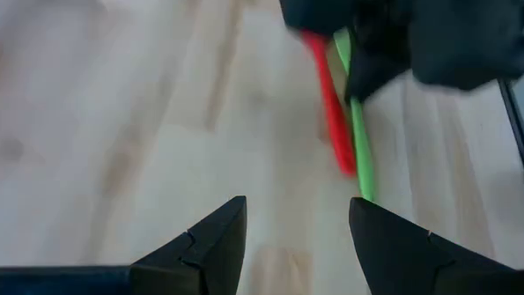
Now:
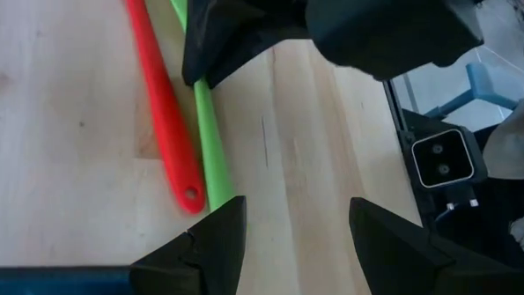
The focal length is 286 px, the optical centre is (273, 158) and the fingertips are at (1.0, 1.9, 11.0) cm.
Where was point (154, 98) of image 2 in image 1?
[327, 106]
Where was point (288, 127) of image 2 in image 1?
[413, 136]
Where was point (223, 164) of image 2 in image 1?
[369, 150]
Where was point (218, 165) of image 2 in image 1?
[364, 149]
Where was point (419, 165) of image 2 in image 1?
out of view
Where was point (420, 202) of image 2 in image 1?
out of view
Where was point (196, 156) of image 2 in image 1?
[351, 143]
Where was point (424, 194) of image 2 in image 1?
out of view
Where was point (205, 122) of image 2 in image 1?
[357, 124]
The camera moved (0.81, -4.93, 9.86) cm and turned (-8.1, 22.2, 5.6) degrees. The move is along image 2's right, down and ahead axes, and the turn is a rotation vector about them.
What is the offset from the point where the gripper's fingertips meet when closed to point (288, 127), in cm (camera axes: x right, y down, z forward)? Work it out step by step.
In image 1: (413, 136)
Lens distortion: small
With the camera's turn undone = (413, 136) rotated by (8.1, -22.2, -5.6) degrees = (290, 91)
Shift in y = 91 - 127 = -36 px
Pixels from centre = 91 - 158 = -67 px
Depth = (focal length × move down - pixels from centre × move ahead) / shift = (286 × (-4.93) - (-67) × 9.86) / (-36) = (-1409.98 - (-660.62)) / (-36) = -749.36 / (-36) = 20.8 cm
Right of the camera = (x - centre x) × depth / focal length = (288 - 273) × 20.8 / 286 = 1.1 cm
Down from the camera = (y - centre y) × depth / focal length = (127 - 158) × 20.8 / 286 = -2.3 cm
From the fingertips = (right, down, depth) - fingertips = (1.1, -2.3, 20.8) - (1.0, 1.9, 11.0) = (0.1, -4.2, 9.8) cm
If I closed now, would that point be between the fingertips? no
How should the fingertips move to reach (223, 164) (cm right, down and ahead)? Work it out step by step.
In image 1: (369, 150)
Lens distortion: small
With the camera's turn undone = (369, 150) rotated by (8.1, -22.2, -5.6) degrees = (252, 106)
Shift in y = 106 - 164 = -58 px
Pixels from centre = 106 - 158 = -52 px
Depth = (focal length × move down - pixels from centre × move ahead) / shift = (286 × (-4.93) - (-52) × 9.86) / (-58) = (-1409.98 - (-512.72)) / (-58) = -897.26 / (-58) = 15.5 cm
Right of the camera = (x - centre x) × depth / focal length = (223 - 273) × 15.5 / 286 = -2.7 cm
Down from the camera = (y - centre y) × depth / focal length = (164 - 158) × 15.5 / 286 = 0.3 cm
From the fingertips = (right, down, depth) - fingertips = (-2.7, 0.3, 15.5) - (1.0, 1.9, 11.0) = (-3.7, -1.6, 4.5) cm
If I closed now, would that point be between the fingertips? no
